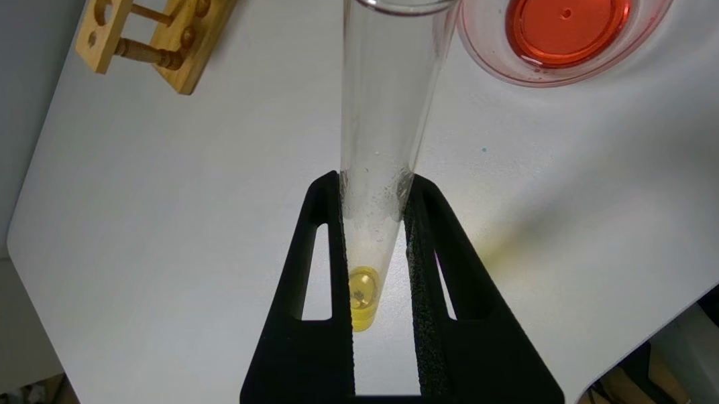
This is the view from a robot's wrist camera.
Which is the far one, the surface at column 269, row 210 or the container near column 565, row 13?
The surface at column 269, row 210 is farther.

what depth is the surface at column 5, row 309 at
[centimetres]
I'd estimate 68 centimetres.

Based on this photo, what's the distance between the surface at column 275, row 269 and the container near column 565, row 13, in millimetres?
Somewhere around 251 millimetres.

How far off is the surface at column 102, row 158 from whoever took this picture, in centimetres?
Roughly 46 centimetres from the viewpoint.

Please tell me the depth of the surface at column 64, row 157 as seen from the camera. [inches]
Maybe 20 inches.

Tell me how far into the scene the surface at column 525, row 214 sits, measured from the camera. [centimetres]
The depth is 24 centimetres.

